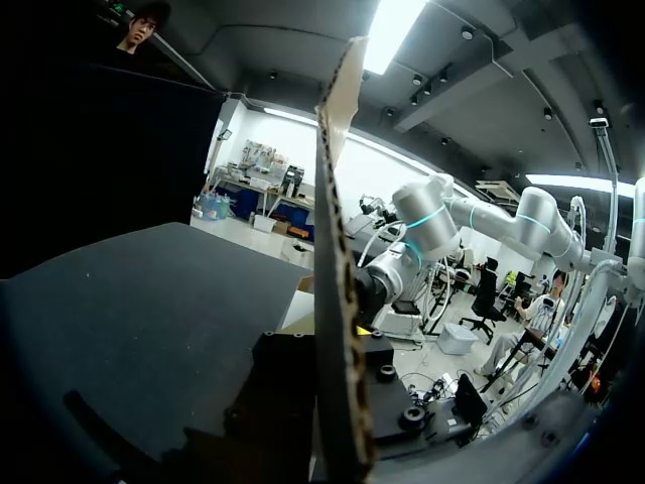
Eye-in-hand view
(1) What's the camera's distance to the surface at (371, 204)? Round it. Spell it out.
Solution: two hundred twenty-three centimetres
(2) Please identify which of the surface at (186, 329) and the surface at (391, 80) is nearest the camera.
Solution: the surface at (186, 329)
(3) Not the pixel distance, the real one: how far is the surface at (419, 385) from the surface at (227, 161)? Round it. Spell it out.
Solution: five hundred forty-four centimetres
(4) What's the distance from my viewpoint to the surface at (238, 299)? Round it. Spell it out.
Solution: forty centimetres
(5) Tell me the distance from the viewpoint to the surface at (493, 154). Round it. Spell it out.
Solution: three hundred thirty-nine centimetres
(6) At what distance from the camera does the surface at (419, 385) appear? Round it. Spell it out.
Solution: one hundred twenty centimetres
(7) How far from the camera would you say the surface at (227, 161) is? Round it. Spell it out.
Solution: four hundred fifty-eight centimetres
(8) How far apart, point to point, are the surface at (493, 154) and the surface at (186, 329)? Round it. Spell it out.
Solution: five hundred forty-six centimetres
